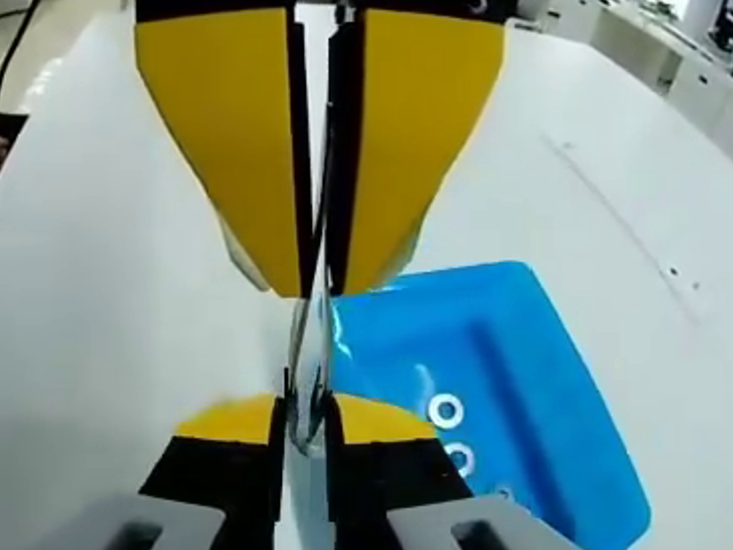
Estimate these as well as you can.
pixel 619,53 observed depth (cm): 228.5
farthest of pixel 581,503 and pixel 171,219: pixel 171,219
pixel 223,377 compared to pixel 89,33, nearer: pixel 223,377
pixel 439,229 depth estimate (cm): 31.6
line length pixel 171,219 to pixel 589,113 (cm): 59.4
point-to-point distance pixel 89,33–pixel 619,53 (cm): 310.5
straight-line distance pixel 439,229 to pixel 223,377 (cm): 18.9
